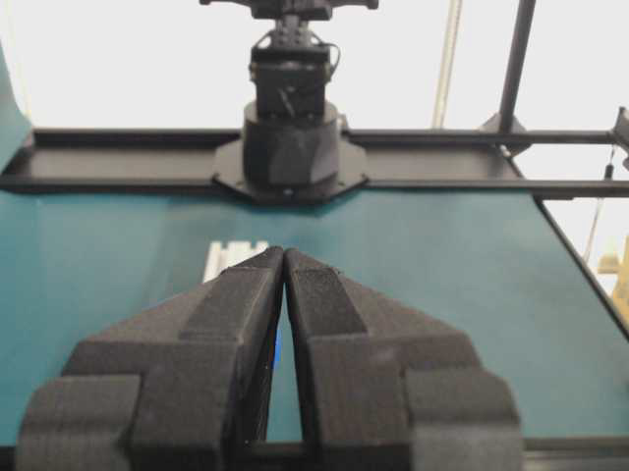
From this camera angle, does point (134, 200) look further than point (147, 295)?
Yes

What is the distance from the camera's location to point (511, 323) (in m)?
0.593

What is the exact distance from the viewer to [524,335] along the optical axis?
57.9cm

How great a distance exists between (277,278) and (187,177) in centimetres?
71.6

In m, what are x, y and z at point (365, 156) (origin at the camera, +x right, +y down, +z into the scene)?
(0.087, -0.106, 0.882)

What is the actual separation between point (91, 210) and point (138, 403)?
732 millimetres

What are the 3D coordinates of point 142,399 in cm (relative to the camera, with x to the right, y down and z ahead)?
(-2.1, 2.2, 8.3)

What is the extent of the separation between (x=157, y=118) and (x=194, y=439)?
115.7 cm

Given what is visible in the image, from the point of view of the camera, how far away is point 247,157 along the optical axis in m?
0.804

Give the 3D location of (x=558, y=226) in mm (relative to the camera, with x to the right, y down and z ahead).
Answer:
(302, -6, 737)

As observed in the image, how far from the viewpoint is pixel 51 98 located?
1151 millimetres

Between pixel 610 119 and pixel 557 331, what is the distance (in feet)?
1.971

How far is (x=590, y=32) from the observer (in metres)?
1.140

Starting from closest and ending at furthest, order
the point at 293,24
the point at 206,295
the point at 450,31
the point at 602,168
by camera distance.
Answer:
1. the point at 206,295
2. the point at 293,24
3. the point at 602,168
4. the point at 450,31

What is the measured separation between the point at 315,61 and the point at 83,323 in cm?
38.2

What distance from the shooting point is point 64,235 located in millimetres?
721

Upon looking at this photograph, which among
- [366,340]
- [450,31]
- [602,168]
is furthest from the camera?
[450,31]

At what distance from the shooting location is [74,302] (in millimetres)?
612

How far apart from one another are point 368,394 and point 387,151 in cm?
86.8

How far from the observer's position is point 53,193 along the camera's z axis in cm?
81.0

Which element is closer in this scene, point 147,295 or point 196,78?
point 147,295

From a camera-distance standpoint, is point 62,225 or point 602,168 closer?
point 62,225

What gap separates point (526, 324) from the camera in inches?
23.37
